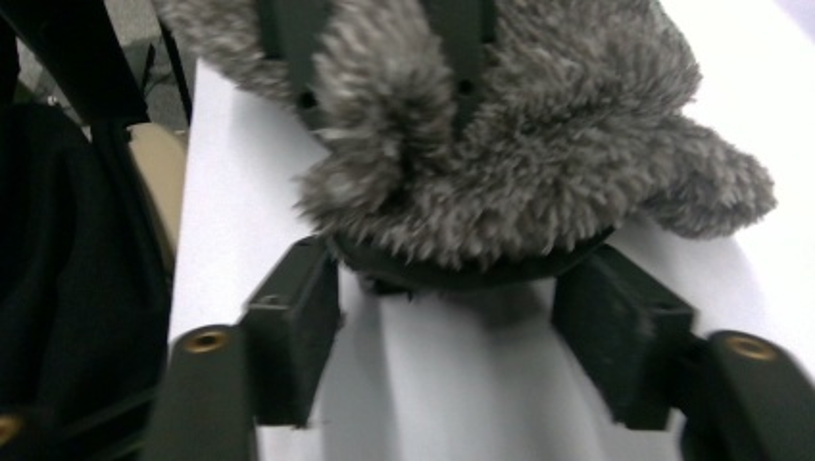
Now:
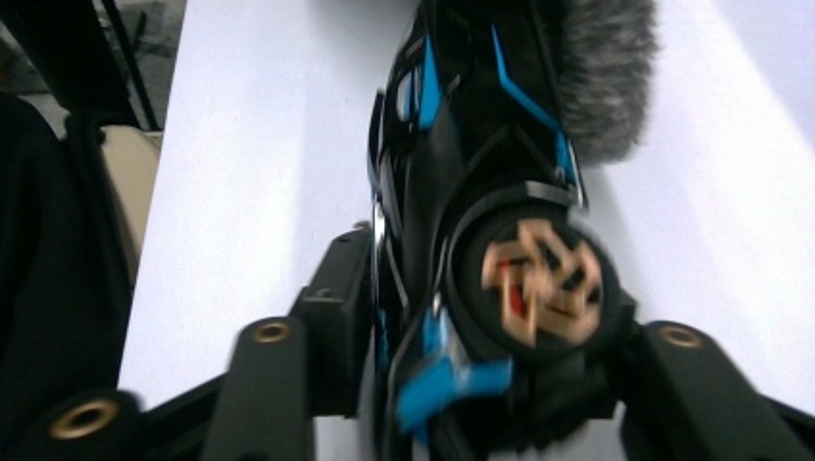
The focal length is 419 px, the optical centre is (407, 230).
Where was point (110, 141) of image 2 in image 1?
[138, 139]
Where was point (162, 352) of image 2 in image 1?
[210, 283]
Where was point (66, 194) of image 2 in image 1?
[99, 184]
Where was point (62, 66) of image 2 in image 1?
[84, 82]
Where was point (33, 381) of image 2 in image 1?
[82, 352]
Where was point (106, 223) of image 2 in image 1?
[138, 211]
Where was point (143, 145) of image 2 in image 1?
[171, 141]
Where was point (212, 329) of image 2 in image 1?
[256, 259]
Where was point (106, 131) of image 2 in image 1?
[133, 131]
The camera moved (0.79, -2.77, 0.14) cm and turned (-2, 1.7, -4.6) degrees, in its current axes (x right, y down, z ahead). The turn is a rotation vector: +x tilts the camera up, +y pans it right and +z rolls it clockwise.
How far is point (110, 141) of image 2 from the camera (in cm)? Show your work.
Same point in image 1: (138, 139)
Lens distortion: small
Corrected for the turn = (138, 139) rotated by (2, -1.7, 4.6) degrees = (127, 99)
Shift in y = 99 - 141 = -42 px
Pixels from centre = 99 - 230 = -131 px
Depth = (focal length * move down - pixels from centre * move ahead) / shift = (419 * (-2.77) - (-131) * 0.14) / (-42) = (-1160.63 - (-18.34)) / (-42) = -1142.29 / (-42) = 27.2 cm
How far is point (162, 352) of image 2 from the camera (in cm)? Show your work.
Same point in image 1: (210, 283)
Lens distortion: small
Corrected for the turn = (210, 283) rotated by (2, -1.7, 4.6) degrees = (192, 252)
Shift in y = 252 - 352 = -100 px
Pixels from centre = 252 - 230 = 22 px
Depth = (focal length * move down - pixels from centre * move ahead) / shift = (419 * (-2.77) - 22 * 0.14) / (-100) = (-1160.63 - 3.08) / (-100) = -1163.71 / (-100) = 11.6 cm
